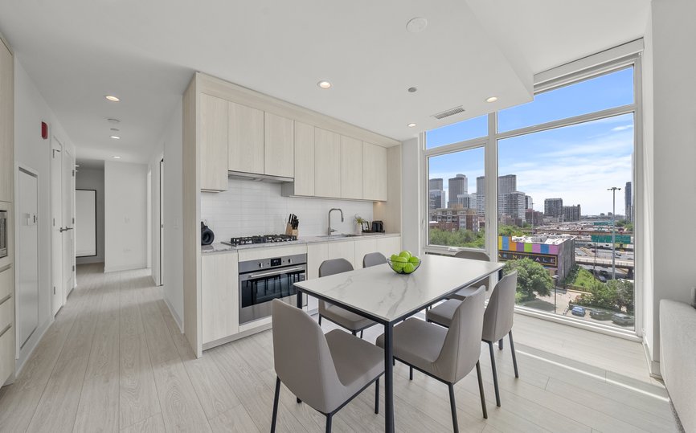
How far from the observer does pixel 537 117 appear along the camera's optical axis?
10.5ft

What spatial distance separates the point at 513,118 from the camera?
3.39 meters

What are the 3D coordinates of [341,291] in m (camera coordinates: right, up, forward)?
(-0.04, -0.44, 1.58)

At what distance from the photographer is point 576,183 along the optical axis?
2953 millimetres

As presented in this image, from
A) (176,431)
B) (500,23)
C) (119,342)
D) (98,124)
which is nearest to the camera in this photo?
(176,431)

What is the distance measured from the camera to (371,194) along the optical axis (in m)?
4.35

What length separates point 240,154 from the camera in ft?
9.16

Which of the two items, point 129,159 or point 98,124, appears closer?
point 98,124

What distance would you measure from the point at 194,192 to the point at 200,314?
1.10m

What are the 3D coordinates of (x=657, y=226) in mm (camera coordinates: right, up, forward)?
(2301, -78, 1980)

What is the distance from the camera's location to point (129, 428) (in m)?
1.57

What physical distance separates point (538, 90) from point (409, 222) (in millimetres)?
2361

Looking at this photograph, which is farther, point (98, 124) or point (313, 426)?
point (98, 124)

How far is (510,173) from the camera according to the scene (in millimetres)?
3410

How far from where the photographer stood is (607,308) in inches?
110

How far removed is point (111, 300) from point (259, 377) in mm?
3339

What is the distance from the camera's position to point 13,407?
1747 millimetres

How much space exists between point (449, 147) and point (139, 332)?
14.9 feet

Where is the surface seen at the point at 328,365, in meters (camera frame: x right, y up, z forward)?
(-0.08, -0.62, 1.11)

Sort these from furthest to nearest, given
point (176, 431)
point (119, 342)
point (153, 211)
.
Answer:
1. point (153, 211)
2. point (119, 342)
3. point (176, 431)

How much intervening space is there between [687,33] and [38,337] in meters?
5.96

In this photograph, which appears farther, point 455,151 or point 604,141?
point 455,151

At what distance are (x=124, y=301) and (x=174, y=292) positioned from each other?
1.32m
